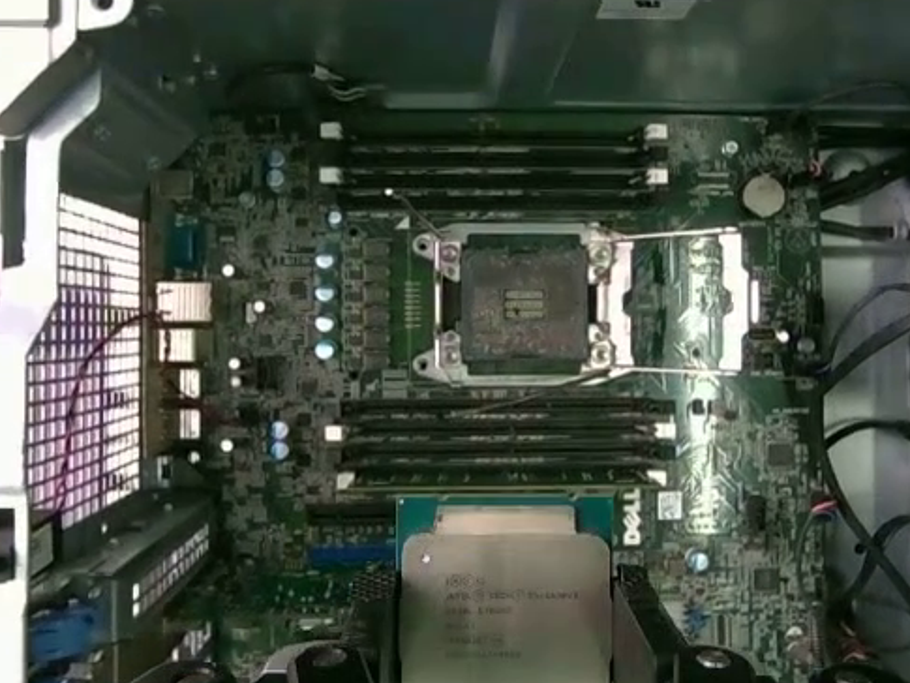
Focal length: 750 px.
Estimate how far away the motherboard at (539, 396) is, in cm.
34.5
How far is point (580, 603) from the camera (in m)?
0.149
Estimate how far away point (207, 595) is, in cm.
30.2
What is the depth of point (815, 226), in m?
0.355
